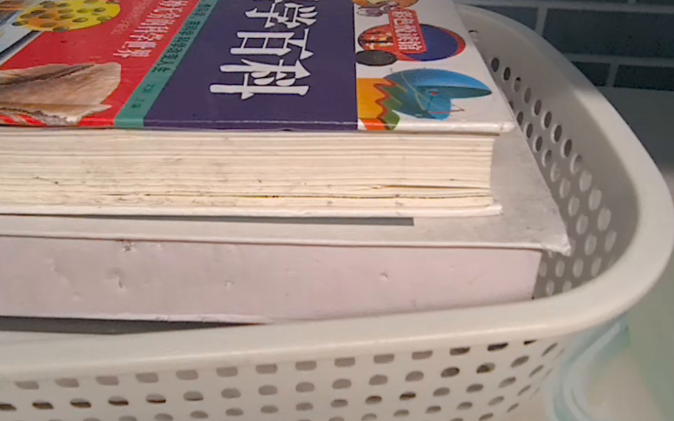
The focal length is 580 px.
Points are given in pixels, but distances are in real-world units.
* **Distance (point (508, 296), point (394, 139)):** 63 millimetres
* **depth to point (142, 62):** 216 millimetres
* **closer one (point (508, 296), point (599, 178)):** point (508, 296)
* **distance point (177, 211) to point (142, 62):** 58 millimetres
